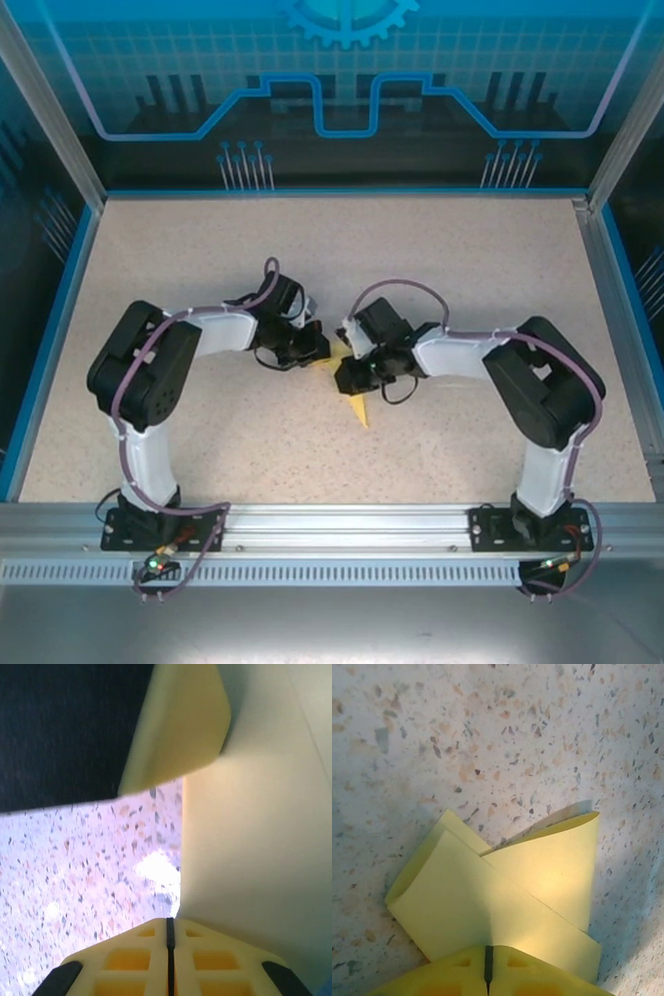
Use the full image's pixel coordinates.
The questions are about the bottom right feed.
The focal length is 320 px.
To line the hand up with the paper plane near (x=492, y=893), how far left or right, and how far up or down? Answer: right: 0.1 cm / up: 2.2 cm
